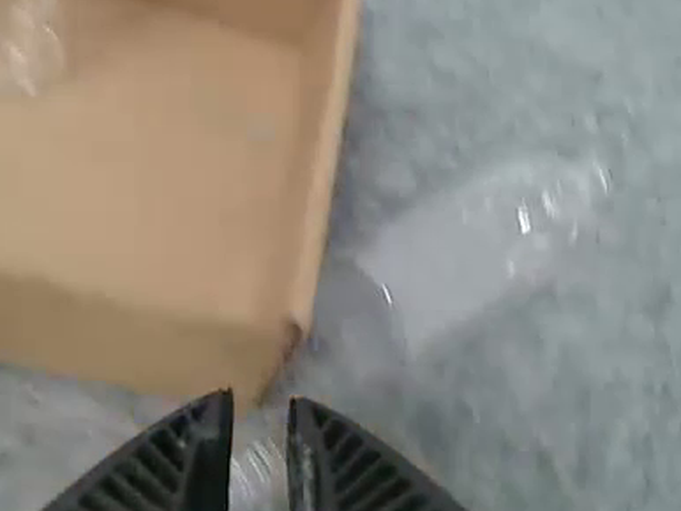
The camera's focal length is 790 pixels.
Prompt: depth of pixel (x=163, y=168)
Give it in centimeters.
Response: 27 cm.

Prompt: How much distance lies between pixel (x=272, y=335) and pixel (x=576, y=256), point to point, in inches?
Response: 5 in.

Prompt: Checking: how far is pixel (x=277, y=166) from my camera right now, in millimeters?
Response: 281 mm.

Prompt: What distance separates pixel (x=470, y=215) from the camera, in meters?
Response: 0.28 m.

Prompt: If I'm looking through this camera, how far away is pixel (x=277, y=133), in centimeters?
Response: 29 cm.

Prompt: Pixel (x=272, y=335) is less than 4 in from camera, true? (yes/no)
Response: No.

